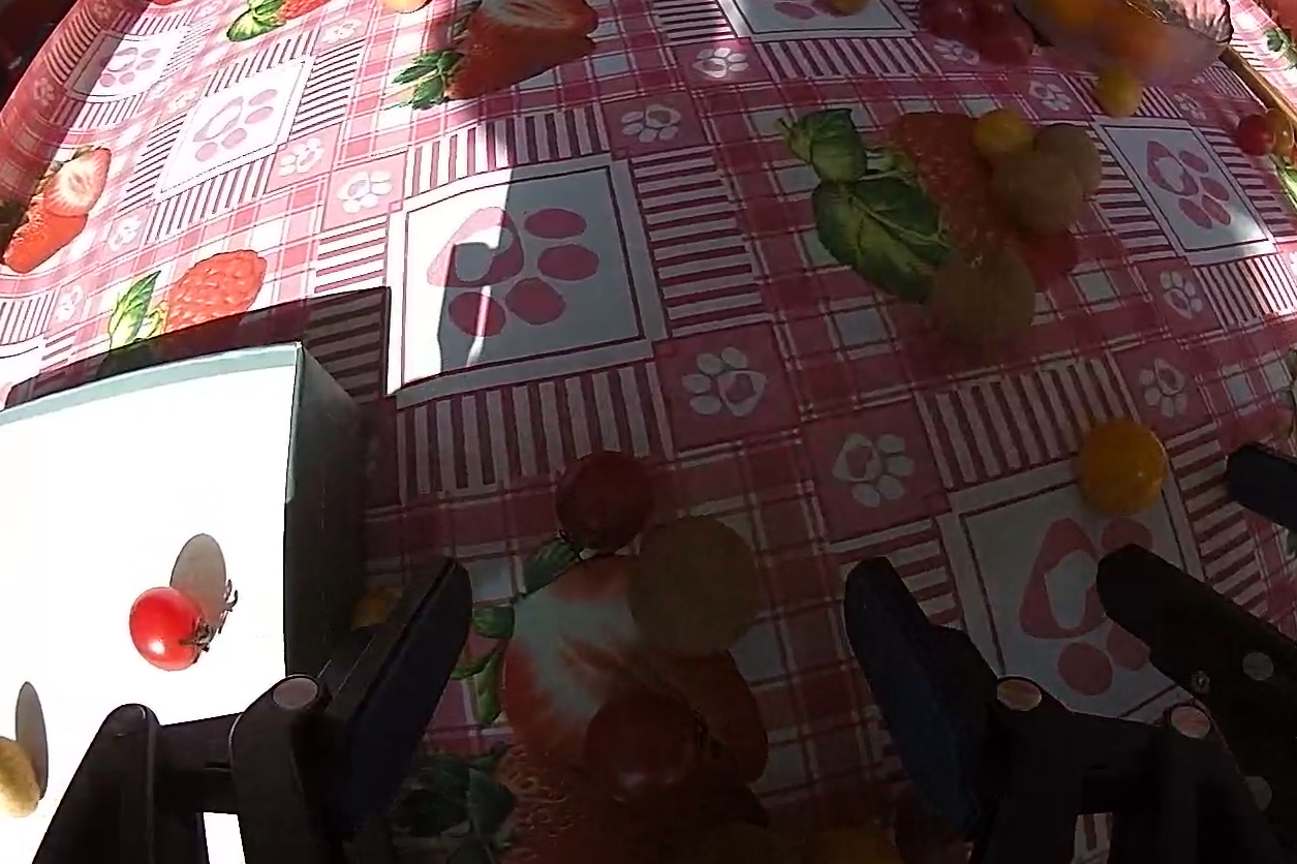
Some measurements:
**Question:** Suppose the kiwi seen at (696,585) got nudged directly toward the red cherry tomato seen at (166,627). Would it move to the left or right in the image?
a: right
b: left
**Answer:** b

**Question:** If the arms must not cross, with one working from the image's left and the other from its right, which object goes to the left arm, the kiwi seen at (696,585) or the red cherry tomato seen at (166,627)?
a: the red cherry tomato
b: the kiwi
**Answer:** a

